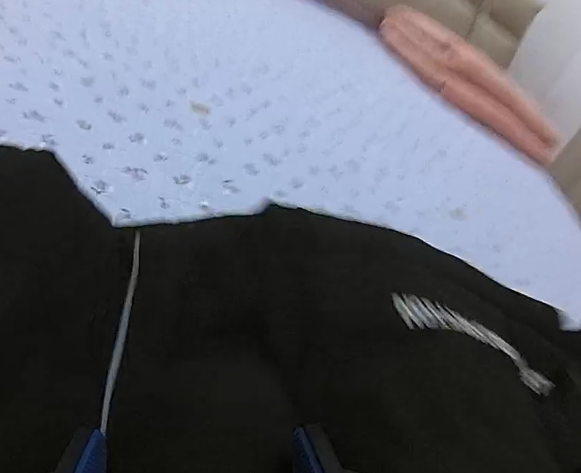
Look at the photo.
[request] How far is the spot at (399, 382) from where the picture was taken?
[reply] 14.0 centimetres
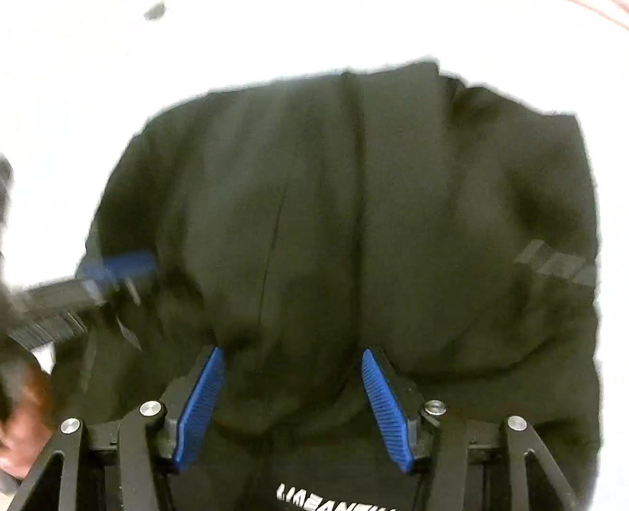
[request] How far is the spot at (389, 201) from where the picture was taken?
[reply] 13.6 centimetres
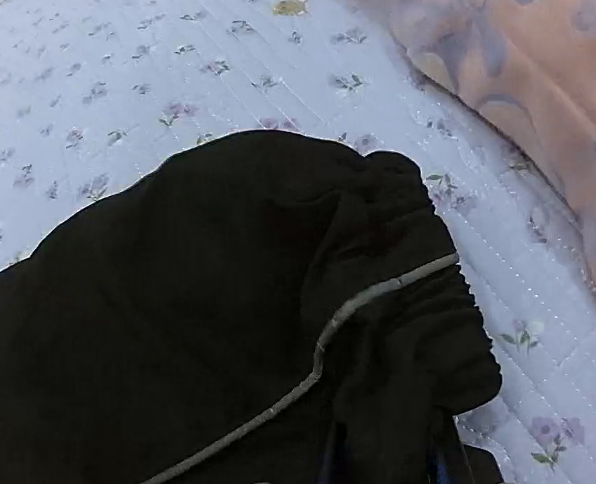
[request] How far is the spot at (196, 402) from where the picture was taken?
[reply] 10.4 centimetres
